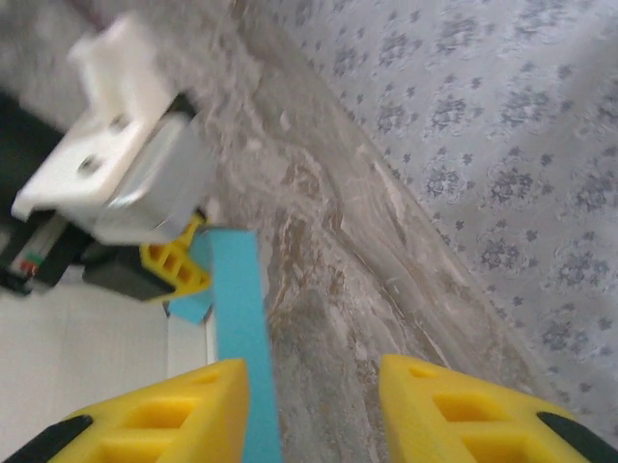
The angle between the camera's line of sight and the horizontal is 48 degrees.
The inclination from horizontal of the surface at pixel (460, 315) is 0 degrees.
